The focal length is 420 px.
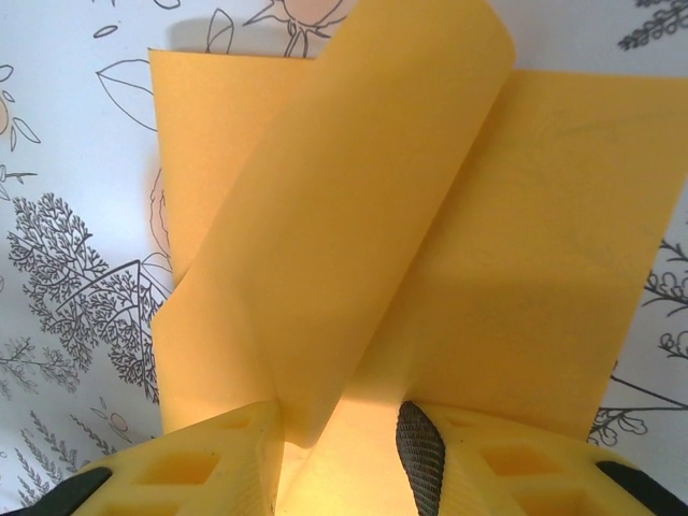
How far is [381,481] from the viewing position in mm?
99

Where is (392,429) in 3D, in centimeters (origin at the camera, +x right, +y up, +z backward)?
(1.0, -3.8, -9.2)

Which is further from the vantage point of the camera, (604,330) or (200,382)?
(200,382)

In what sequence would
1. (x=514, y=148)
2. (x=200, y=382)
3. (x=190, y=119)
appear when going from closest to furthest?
(x=514, y=148) → (x=190, y=119) → (x=200, y=382)

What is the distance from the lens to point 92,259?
0.389ft

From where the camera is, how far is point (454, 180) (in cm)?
7.0

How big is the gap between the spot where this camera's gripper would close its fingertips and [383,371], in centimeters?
1.4

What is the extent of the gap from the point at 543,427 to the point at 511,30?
0.225 feet

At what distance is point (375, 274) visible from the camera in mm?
81

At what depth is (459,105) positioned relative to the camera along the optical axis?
6.5 centimetres

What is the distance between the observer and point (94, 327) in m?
0.130

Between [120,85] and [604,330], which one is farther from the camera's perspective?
[120,85]

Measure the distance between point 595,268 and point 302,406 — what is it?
0.215 feet

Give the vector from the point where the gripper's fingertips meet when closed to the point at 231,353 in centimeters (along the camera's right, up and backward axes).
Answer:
(-2.9, 1.3, -0.7)

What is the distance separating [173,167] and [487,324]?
0.242ft

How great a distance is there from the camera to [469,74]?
0.207 feet

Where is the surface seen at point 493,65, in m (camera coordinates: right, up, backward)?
(0.022, 0.028, -0.061)

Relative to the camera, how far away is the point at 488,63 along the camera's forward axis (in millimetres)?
62

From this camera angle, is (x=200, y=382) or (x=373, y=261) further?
(x=200, y=382)

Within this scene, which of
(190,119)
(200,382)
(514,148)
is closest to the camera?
(514,148)

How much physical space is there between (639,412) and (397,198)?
5.5 cm

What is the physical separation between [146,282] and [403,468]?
0.080 m

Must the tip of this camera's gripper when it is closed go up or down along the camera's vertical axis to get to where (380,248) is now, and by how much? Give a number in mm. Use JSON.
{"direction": "up", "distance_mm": 37}

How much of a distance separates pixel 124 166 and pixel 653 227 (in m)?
0.109

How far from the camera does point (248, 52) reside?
0.256 ft

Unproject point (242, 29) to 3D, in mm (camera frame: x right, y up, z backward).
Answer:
(-19, 42, -77)

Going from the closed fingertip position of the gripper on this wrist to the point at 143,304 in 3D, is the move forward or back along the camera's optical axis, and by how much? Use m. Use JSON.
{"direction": "forward", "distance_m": 0.023}
